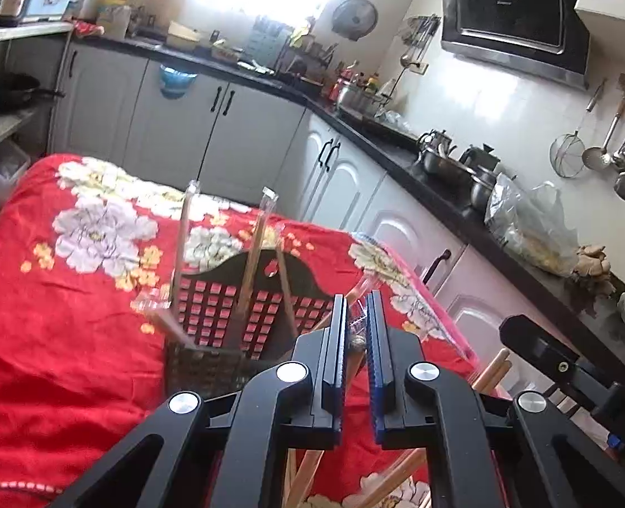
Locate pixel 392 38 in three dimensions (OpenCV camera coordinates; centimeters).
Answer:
(51.9, -146.8, 197.8)

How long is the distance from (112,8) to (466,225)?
201.1cm

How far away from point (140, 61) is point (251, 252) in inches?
57.99

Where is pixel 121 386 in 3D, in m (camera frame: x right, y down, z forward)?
(-0.188, 0.131, 0.280)

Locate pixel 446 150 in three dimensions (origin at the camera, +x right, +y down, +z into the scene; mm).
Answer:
(490, -380, 1162)

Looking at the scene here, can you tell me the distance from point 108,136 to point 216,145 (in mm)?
567

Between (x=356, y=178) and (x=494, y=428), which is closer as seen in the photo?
(x=494, y=428)

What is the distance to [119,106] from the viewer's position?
132.6cm

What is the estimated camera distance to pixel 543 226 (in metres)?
0.621

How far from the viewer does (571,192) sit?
93.5 cm

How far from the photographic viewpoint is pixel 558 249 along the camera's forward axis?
2.035 feet

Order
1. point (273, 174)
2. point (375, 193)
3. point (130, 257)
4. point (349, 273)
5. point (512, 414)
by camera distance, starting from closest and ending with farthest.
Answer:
1. point (512, 414)
2. point (130, 257)
3. point (349, 273)
4. point (375, 193)
5. point (273, 174)

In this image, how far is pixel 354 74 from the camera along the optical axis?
176.6cm

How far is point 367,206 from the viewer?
107.3cm

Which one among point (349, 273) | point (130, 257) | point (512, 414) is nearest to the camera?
point (512, 414)

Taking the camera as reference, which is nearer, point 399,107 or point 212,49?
point 212,49

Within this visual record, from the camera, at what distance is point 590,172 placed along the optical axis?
0.862 meters

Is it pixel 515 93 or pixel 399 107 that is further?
pixel 399 107

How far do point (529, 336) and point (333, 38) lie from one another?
2.255m

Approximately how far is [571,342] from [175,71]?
157.7 cm

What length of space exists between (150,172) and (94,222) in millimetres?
1295

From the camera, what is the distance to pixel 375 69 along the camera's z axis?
2076mm

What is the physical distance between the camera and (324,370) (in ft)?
0.267
